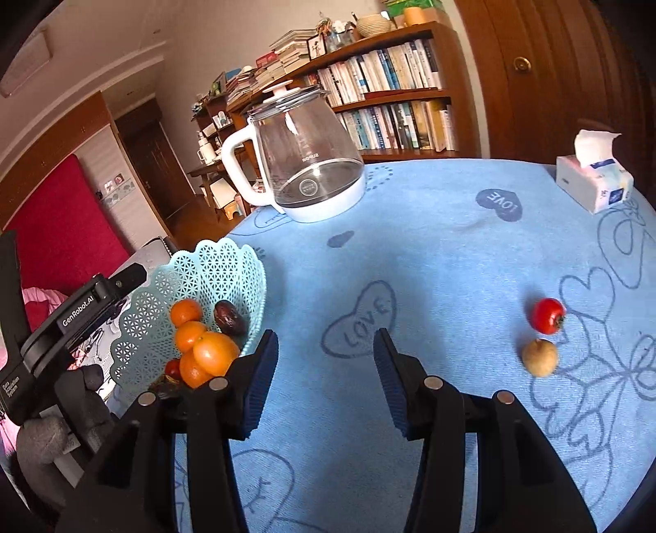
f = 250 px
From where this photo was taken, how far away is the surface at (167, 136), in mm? ~4035 mm
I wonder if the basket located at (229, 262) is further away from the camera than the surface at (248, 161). nope
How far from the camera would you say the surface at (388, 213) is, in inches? ~12 in
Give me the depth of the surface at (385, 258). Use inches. ~10 in
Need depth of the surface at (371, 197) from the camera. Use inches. ~14 in
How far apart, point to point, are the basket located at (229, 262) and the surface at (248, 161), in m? ~2.06 m
